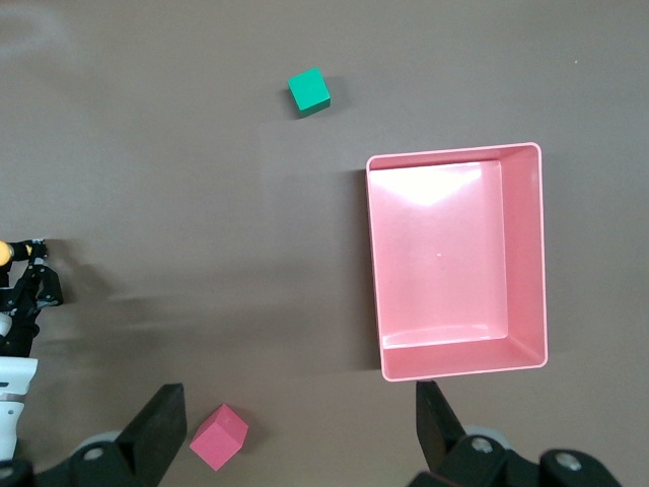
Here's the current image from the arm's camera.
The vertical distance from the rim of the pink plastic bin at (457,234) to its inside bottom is 0.09 metres.
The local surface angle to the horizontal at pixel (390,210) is 1 deg.
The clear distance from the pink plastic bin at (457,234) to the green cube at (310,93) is 0.10 metres.
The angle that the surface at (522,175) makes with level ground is 86 deg.
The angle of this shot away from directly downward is 6 deg.
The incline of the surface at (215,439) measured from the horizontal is 2 deg.
